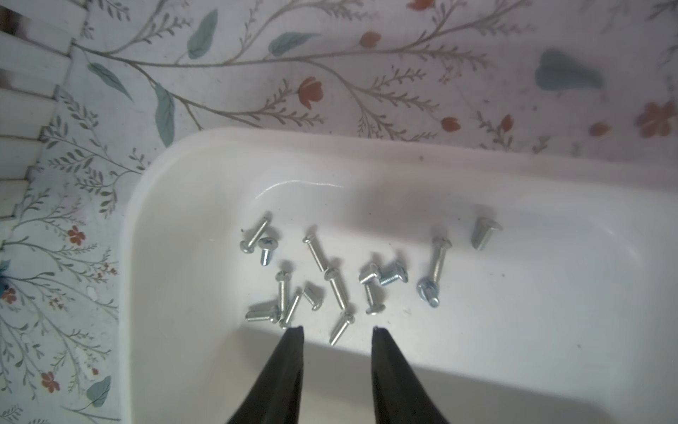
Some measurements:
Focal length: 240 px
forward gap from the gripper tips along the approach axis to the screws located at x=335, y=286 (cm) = 4.9
